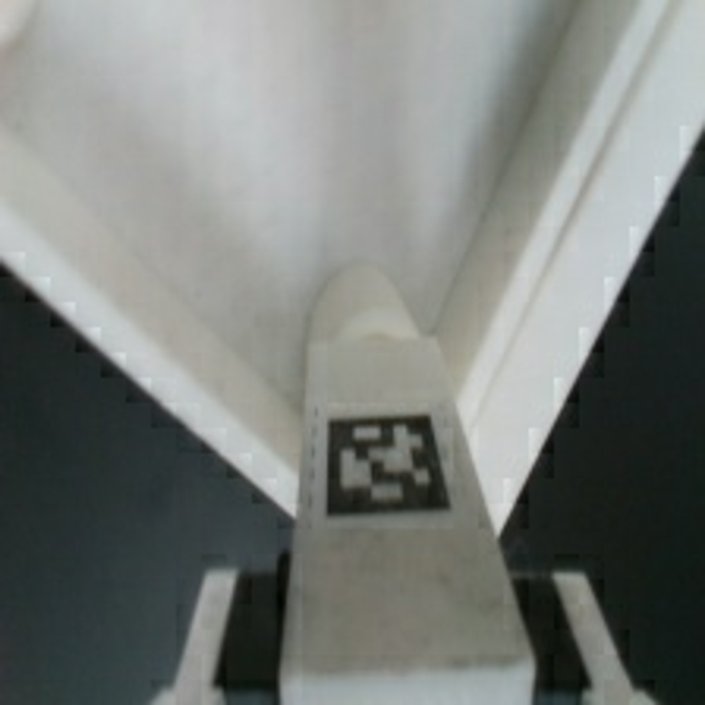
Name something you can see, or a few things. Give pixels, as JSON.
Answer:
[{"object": "leg", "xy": [388, 473]}]

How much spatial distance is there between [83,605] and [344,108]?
0.396 feet

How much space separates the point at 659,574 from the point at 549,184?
0.128 m

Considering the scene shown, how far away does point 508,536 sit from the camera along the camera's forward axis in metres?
0.186

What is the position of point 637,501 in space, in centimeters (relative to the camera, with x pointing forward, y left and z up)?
(19.5, -10.9, -3.4)

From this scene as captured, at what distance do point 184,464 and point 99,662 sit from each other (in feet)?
0.162

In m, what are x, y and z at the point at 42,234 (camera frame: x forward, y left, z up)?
(0.111, 0.070, 0.014)

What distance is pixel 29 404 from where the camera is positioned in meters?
0.143

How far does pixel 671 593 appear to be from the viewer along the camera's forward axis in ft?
0.686

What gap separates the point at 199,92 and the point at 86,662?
11.1 cm

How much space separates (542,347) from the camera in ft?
0.459

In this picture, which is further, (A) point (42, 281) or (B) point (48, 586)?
(B) point (48, 586)

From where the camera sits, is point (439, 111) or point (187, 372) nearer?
point (187, 372)

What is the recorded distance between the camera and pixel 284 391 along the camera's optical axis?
0.155 m

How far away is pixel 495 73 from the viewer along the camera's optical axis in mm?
148

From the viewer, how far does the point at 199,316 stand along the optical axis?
0.477 feet

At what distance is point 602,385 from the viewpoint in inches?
7.10

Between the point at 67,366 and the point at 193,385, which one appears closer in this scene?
the point at 193,385
